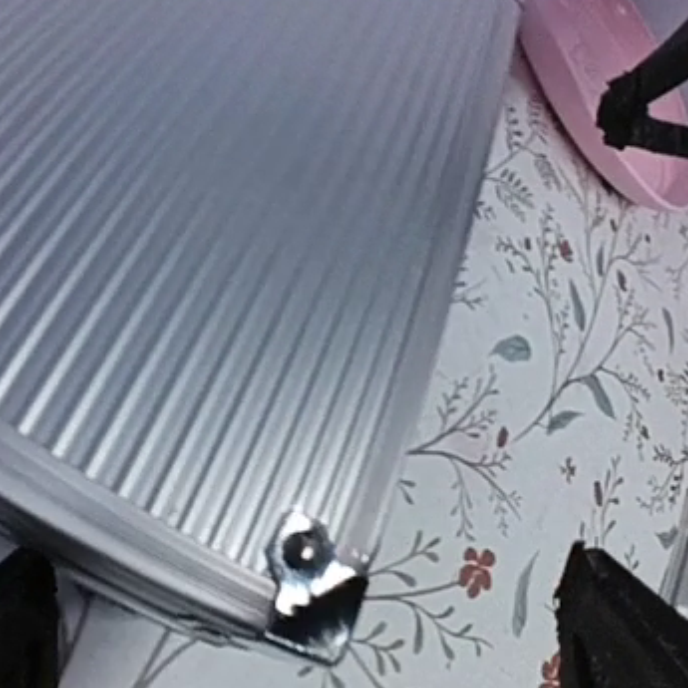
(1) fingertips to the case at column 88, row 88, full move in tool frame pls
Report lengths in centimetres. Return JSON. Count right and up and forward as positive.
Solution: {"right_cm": -3.2, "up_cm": 6.8, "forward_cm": 3.1}
